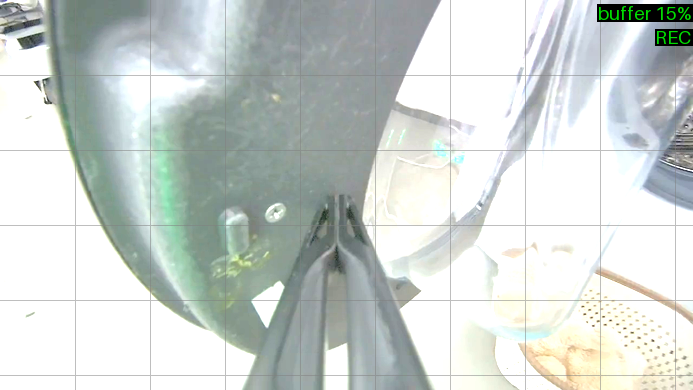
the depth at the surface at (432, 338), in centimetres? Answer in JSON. {"estimate_cm": 53.5}
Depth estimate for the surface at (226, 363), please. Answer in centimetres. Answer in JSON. {"estimate_cm": 52.8}
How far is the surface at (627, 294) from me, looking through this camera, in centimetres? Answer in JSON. {"estimate_cm": 44.5}
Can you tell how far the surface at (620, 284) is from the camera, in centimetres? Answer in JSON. {"estimate_cm": 44.7}
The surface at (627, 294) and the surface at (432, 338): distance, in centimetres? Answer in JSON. {"estimate_cm": 35.8}
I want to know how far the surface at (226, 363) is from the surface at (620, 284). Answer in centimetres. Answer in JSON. {"estimate_cm": 75.8}
